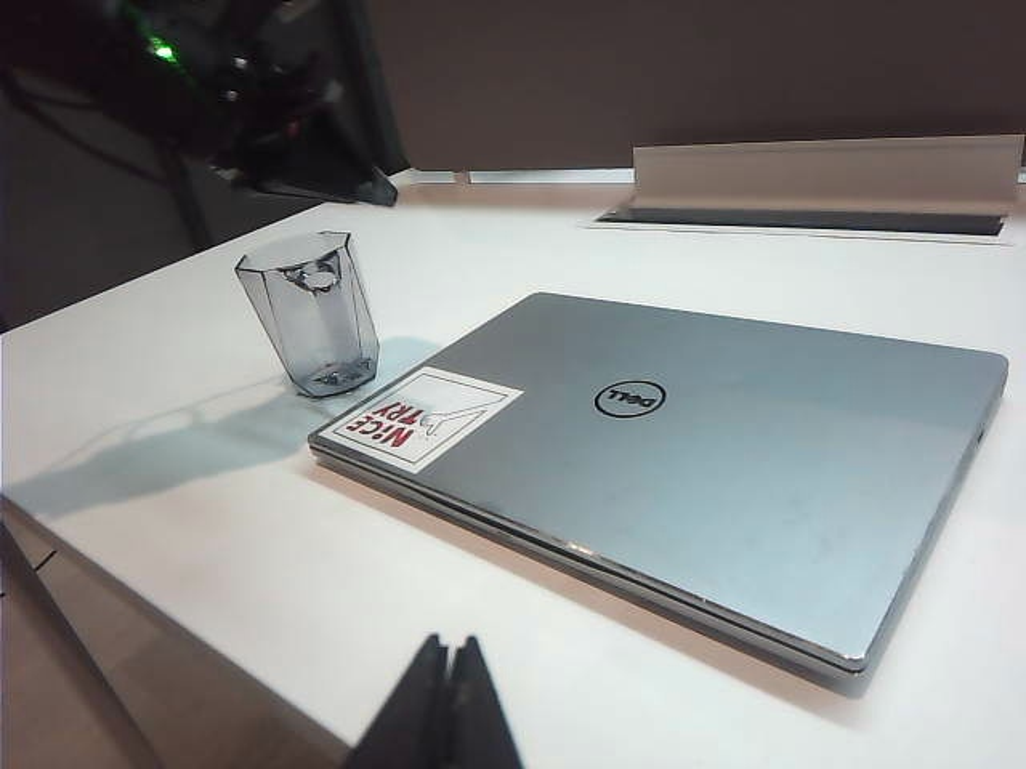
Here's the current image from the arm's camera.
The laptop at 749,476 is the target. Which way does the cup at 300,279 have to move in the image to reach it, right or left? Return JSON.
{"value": "right"}
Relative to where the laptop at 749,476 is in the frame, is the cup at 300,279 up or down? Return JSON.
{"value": "up"}
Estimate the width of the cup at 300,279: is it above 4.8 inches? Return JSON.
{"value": false}
